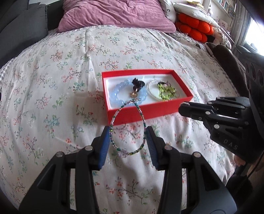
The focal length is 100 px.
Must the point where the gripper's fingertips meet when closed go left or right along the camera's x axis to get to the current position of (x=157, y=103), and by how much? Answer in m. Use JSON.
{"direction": "right", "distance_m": 0.050}

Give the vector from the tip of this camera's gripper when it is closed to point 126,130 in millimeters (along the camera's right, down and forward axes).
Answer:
(-2, 16, 56)

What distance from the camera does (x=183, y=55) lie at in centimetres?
39.4

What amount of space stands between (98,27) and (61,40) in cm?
19.5

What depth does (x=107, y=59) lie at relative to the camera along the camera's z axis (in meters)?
0.292

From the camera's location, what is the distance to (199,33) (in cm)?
56.3

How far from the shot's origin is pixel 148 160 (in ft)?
0.527

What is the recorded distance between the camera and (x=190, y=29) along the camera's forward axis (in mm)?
584

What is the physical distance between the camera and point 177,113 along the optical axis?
221mm

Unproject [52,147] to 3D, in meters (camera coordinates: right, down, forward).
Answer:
(-0.141, 0.082, 0.139)

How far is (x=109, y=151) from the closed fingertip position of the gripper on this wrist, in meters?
0.066

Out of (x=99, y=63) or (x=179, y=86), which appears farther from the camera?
(x=99, y=63)

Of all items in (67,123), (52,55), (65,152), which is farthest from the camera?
(52,55)

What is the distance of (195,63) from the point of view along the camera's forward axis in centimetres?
38.7

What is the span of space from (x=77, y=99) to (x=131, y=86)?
0.120 metres

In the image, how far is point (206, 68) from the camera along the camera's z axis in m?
0.373

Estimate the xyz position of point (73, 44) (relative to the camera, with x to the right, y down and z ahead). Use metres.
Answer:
(-0.204, -0.222, 0.293)

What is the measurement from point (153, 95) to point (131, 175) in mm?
158

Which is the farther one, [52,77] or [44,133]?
[52,77]

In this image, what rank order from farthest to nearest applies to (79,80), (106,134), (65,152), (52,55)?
1. (52,55)
2. (79,80)
3. (65,152)
4. (106,134)

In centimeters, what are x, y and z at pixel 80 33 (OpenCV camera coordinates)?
(-20.4, -30.6, 33.0)

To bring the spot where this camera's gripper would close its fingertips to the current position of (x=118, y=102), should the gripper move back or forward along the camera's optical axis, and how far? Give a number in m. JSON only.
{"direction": "forward", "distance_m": 0.041}

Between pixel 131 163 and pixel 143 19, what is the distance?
73.8 cm

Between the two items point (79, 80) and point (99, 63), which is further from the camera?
point (99, 63)

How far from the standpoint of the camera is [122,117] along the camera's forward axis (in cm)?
17.0

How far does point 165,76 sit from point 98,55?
0.730ft

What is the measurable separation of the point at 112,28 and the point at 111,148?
0.482 metres
